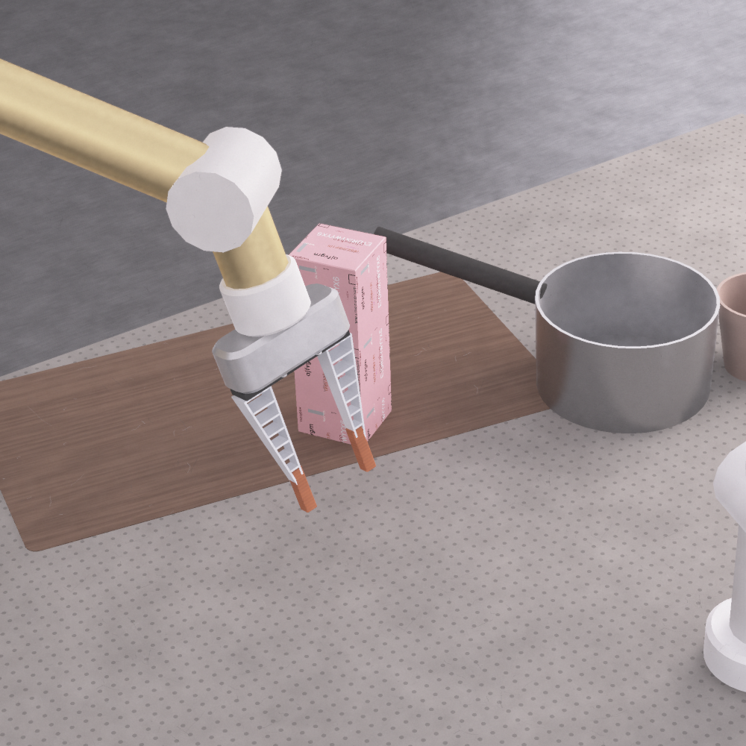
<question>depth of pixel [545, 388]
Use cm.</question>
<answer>I'd estimate 179 centimetres.</answer>
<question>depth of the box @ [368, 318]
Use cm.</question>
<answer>169 centimetres.</answer>
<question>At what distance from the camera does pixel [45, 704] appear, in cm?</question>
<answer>Close to 148 centimetres.</answer>
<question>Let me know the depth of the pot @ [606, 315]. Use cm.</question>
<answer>Somewhere near 188 centimetres.</answer>
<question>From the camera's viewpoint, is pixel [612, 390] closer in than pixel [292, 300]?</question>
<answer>nope</answer>
